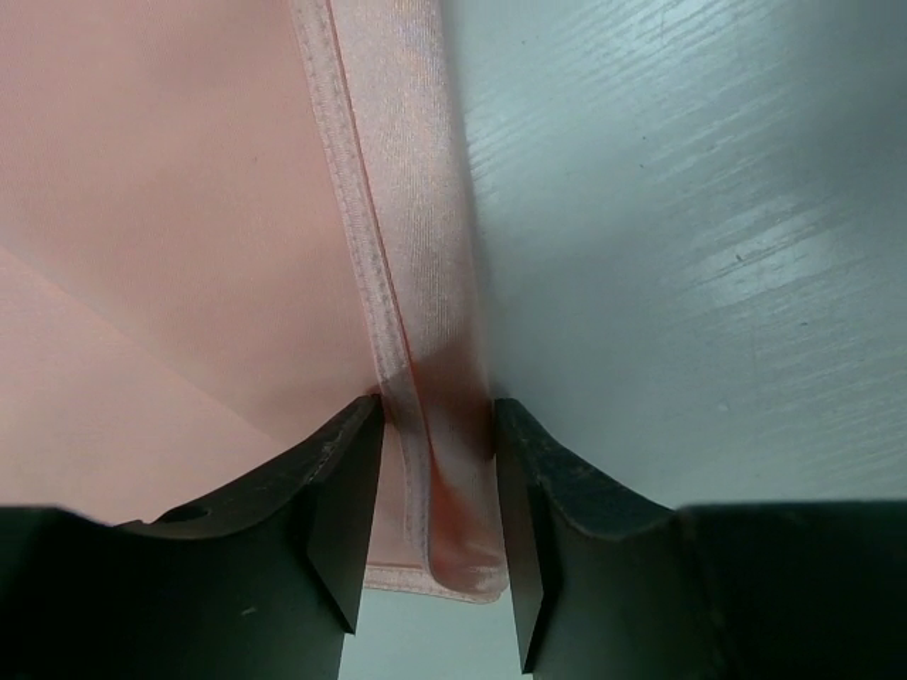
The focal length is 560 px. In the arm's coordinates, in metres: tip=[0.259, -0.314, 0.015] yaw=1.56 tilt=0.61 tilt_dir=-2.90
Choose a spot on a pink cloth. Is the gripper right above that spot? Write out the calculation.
Pink cloth: at (237, 255)
Going straight down, the gripper lands at: (436, 407)
Error right in the picture ≈ -0.052 m
Error up in the picture ≈ 0.039 m
Picture right, in the arm's axes = (cos(yaw), sin(yaw)) = (cos(1.56), sin(1.56)) = (0.011, 1.000)
Picture up, in the arm's axes = (-sin(yaw), cos(yaw)) = (-1.000, 0.011)
Move = error right * picture right + error up * picture up = -0.052 * (0.011, 1.000) + 0.039 * (-1.000, 0.011) = (-0.040, -0.052) m
New position = tip + move = (0.259, -0.314) + (-0.040, -0.052) = (0.219, -0.366) m
Distance to move = sqrt((-0.040)^2 + (-0.052)^2) = 0.066 m
Lined up (within 0.02 m)? 0.066 >= 0.02, so no
